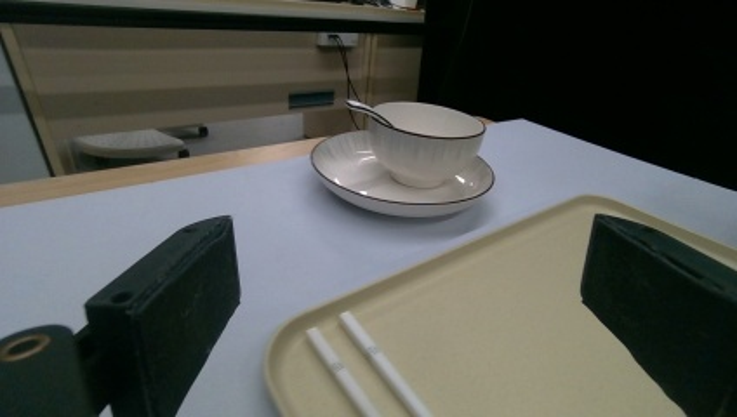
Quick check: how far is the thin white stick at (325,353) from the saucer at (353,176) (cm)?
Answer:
Approx. 21.6 centimetres.
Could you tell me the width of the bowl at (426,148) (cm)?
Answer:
Approx. 9.8 centimetres.
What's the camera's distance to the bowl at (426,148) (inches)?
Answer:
Approx. 12.7 inches.
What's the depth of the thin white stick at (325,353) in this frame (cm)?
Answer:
Approx. 19.8 centimetres.
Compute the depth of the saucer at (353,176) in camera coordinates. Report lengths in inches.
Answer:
Approx. 15.1 inches.
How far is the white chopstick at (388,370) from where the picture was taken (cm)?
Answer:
Approx. 19.5 centimetres.
